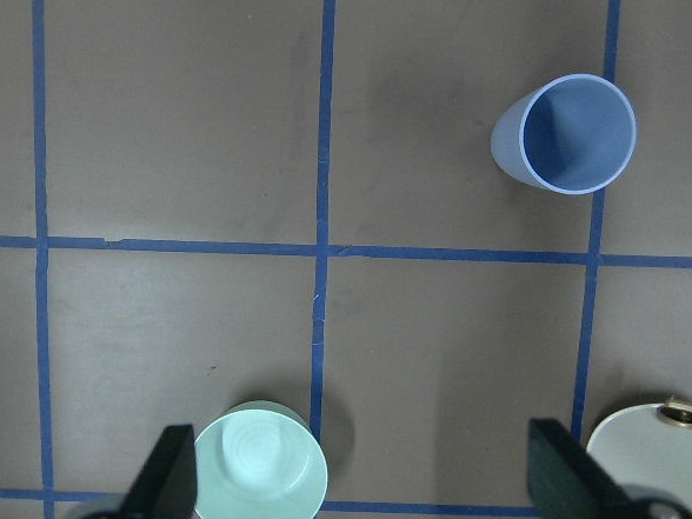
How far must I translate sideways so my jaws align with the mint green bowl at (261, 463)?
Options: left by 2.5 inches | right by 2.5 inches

left by 2.5 inches

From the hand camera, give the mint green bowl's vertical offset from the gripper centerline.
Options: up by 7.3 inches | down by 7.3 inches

down by 7.3 inches

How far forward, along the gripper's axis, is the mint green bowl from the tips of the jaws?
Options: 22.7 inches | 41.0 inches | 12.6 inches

12.6 inches

